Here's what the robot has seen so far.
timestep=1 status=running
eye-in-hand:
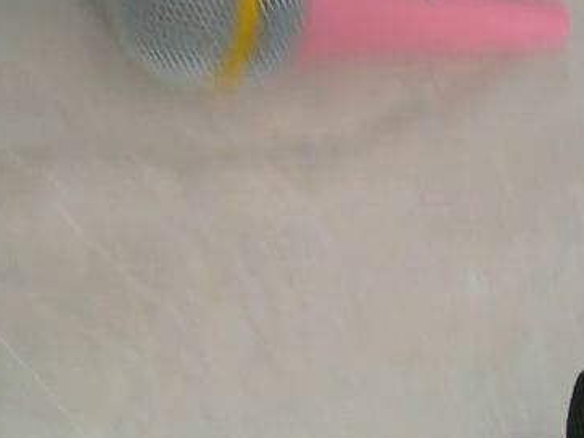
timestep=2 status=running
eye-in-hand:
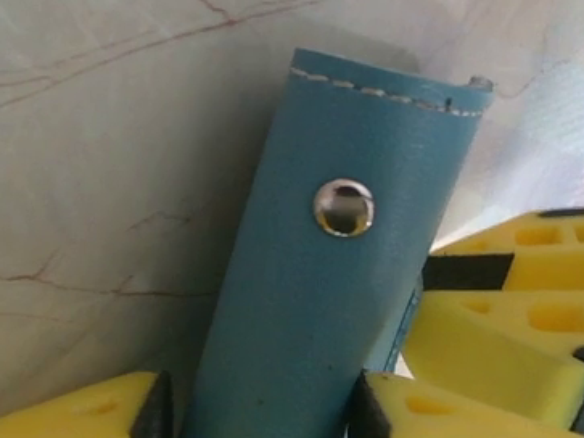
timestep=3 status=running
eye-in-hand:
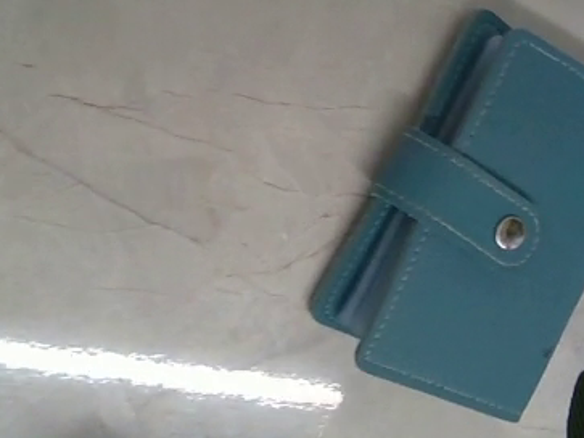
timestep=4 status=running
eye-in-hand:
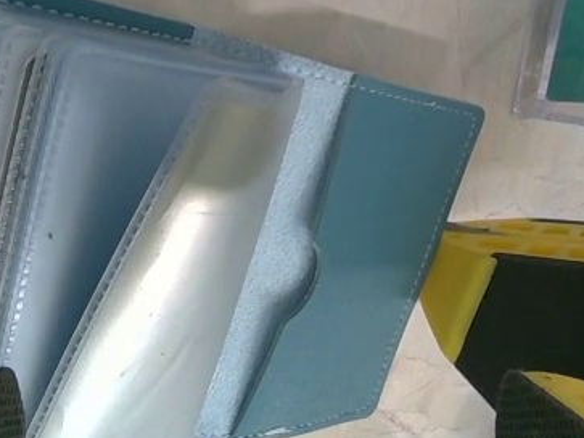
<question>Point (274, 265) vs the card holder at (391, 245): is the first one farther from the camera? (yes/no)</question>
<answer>No</answer>
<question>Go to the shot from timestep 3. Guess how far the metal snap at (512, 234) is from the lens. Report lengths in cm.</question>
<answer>It's 18.2cm away.</answer>
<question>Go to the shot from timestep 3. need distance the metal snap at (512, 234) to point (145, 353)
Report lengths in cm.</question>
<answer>It comes to 10.8cm.</answer>
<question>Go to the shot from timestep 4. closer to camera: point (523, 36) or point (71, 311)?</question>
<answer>Point (71, 311) is closer.</answer>
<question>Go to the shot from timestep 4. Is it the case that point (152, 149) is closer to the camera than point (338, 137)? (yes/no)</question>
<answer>Yes</answer>
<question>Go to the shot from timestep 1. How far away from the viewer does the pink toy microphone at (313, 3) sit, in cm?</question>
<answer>17.6cm or so.</answer>
